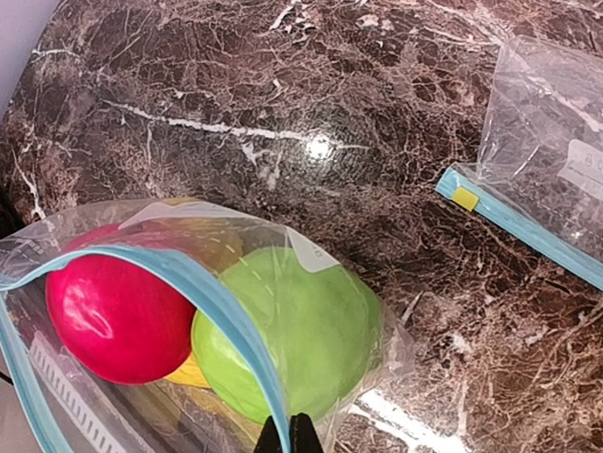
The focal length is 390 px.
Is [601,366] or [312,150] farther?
[312,150]

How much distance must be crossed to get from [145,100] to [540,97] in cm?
32.0

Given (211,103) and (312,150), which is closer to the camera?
(312,150)

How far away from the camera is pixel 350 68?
0.839 ft

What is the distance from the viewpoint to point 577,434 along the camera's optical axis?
0.17m

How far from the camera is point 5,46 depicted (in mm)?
432

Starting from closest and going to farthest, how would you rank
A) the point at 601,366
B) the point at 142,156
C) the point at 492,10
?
the point at 601,366, the point at 492,10, the point at 142,156

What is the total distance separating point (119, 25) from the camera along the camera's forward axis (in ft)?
1.20

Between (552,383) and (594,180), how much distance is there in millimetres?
121

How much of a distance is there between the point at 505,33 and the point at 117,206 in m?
0.34

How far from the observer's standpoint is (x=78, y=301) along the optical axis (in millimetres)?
134

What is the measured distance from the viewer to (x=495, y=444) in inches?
7.63

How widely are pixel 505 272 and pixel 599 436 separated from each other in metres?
0.13

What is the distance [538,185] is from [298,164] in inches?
6.13

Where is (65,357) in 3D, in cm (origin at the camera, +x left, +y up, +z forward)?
(24.3, -13.5, 33.8)

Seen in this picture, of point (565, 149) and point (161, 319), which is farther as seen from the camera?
point (565, 149)

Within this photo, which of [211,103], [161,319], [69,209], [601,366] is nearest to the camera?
[161,319]

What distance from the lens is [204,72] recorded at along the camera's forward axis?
1.002ft

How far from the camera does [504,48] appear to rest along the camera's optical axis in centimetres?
21.6

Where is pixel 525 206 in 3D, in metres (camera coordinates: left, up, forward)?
(-0.131, 0.012, 0.203)

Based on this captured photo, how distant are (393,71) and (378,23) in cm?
4.2

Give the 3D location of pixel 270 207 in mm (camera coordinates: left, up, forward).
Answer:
(22, 13, 268)

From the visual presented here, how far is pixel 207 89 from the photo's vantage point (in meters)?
0.30
